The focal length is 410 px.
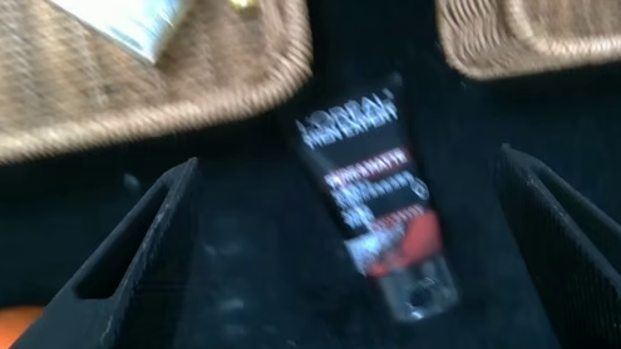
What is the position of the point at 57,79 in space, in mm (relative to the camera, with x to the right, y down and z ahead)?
(-127, -47, 204)

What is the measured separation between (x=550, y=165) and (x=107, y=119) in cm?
26.2

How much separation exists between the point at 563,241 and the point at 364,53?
0.567 feet

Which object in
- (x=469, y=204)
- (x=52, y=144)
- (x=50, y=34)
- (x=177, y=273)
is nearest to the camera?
(x=177, y=273)

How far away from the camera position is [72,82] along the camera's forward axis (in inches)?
8.07

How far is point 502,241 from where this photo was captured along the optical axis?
0.264m

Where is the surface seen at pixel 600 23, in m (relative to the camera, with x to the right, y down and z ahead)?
(0.185, -0.097, 0.255)

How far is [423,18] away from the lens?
0.242m

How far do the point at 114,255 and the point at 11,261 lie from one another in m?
0.172

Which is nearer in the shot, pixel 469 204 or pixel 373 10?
pixel 373 10

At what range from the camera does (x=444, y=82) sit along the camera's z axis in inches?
9.73

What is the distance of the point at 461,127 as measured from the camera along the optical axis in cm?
25.2

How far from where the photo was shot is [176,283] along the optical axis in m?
0.099

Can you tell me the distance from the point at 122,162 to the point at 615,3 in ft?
1.037

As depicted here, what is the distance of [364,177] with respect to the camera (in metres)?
0.218

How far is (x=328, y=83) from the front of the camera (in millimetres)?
235

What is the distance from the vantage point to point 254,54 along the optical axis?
22.0cm

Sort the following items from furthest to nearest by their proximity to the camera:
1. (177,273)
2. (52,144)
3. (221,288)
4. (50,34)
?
(221,288) → (50,34) → (52,144) → (177,273)

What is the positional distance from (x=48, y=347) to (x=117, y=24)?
0.162m

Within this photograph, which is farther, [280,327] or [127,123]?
[280,327]

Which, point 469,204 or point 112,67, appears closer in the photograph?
point 112,67

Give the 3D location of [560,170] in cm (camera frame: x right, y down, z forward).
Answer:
(16.7, -0.3, 26.7)

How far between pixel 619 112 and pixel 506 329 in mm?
167
